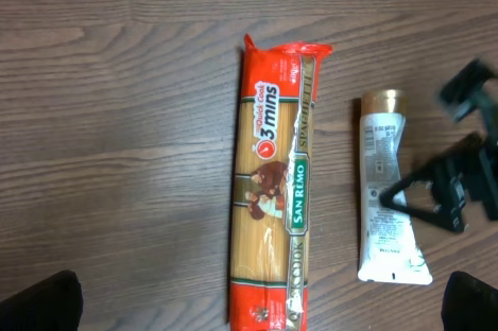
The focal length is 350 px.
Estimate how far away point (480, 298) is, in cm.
7.6
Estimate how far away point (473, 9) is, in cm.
44.1
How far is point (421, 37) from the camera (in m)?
0.421
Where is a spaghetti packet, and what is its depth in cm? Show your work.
Position in the image: (270, 221)
Edges: (234, 189), (308, 195)
Size in pixels = sqrt((308 - 234)**2 + (195 - 189)**2) = 74 px
True size ~ 7.3 cm
Depth = focal length * true size / size in pixels = 350 * 7.3 / 74 = 34.5 cm
